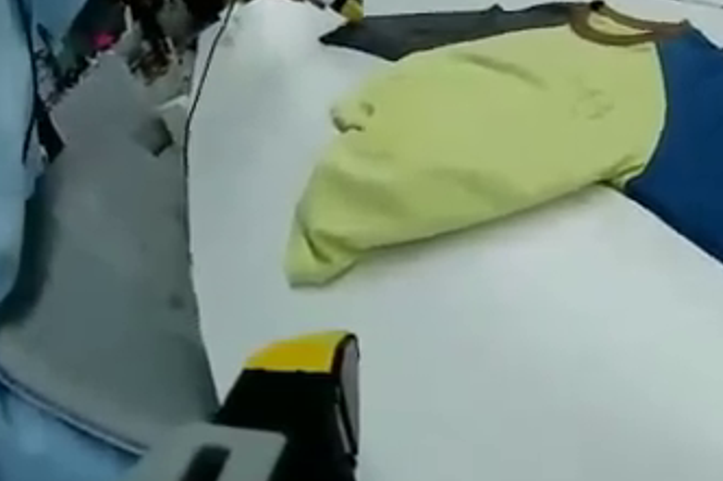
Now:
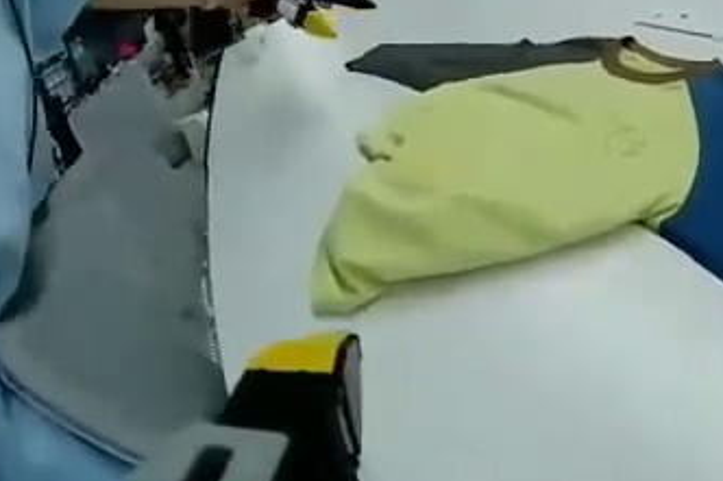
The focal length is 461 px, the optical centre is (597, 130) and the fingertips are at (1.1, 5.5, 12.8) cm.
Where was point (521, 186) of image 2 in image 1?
[489, 151]
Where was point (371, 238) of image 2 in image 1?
[344, 209]
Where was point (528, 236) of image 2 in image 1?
[495, 200]
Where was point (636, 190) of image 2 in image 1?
[603, 152]
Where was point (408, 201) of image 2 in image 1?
[380, 170]
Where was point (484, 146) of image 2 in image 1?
[454, 113]
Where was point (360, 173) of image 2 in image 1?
[333, 144]
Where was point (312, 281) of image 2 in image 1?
[288, 255]
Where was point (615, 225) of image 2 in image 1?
[579, 186]
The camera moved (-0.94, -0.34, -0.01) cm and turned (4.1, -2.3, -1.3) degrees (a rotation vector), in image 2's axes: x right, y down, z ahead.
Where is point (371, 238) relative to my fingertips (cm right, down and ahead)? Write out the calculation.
In image 1: (344, 209)
Lens distortion: too large to triangulate
Depth by eye ≈ 25.2 cm
Right of the camera ≈ -13.8 cm
Down from the camera ≈ 6.6 cm
Offset = (right, down, depth) − fingertips = (-13.8, 6.6, 25.2) − (1.1, 5.5, 12.8) = (-14.9, 1.1, 12.4) cm
If I closed now, would that point be between the fingertips? no
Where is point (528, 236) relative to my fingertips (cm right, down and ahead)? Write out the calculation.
In image 1: (495, 200)
Lens distortion: small
With the camera's turn undone = (495, 200) rotated by (-4.1, 2.3, 1.3) degrees = (511, 231)
Disparity in x = 511 − 528 = -17 px
Pixels from centre = 511 − 597 = -86 px
Depth = (focal length × move right − pixels from centre × move ahead) ÷ disparity = (461 × (-0.94) − (-86) × (-0.01)) ÷ (-17) = (-433.34 − 0.86) ÷ (-17) = -434.2 ÷ (-17) = 25.5 cm
Right of the camera ≈ -3.9 cm
Down from the camera ≈ 6.0 cm
Offset = (right, down, depth) − fingertips = (-3.9, 6.0, 25.5) − (1.1, 5.5, 12.8) = (-5.0, 0.5, 12.7) cm
If I closed now, would that point be between the fingertips? no
